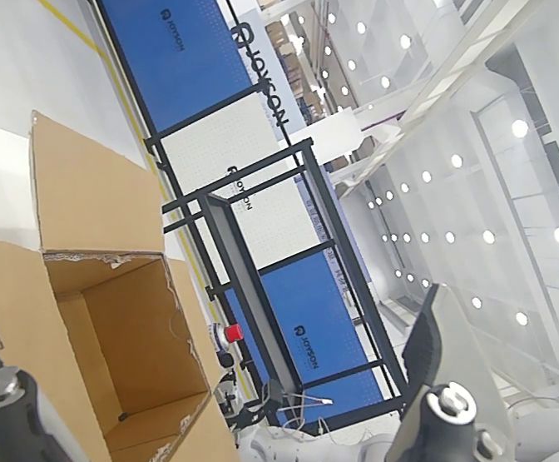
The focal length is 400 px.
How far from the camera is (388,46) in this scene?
18.766 feet

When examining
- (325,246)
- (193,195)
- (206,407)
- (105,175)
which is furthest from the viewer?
(325,246)

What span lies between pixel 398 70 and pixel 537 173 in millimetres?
2194

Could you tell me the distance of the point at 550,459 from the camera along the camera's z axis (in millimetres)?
482

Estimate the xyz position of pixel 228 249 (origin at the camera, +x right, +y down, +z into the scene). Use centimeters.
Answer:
(-15.6, 5.6, 121.5)

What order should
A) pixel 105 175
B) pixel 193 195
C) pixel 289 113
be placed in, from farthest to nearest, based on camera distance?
pixel 289 113, pixel 193 195, pixel 105 175

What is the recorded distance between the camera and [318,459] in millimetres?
824

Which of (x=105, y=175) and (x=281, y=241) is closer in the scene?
(x=105, y=175)

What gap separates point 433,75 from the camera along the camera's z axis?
4.994 m

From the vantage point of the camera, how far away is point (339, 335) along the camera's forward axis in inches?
130.04

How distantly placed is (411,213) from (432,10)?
2.818m

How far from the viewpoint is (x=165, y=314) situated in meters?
0.603

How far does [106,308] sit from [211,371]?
20.0 centimetres

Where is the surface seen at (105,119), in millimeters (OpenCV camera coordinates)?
(-1231, -794, 2776)

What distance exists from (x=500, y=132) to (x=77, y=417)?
5.859 metres

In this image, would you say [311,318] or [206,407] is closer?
[206,407]

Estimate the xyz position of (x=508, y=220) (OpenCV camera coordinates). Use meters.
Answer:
(2.883, -0.128, 5.317)

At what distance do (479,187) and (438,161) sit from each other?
0.738m

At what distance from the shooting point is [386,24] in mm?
5594

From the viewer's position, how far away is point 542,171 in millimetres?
4938

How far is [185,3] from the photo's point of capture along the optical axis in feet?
11.252

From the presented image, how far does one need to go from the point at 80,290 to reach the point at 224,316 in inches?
117.31

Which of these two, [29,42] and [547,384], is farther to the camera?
[547,384]
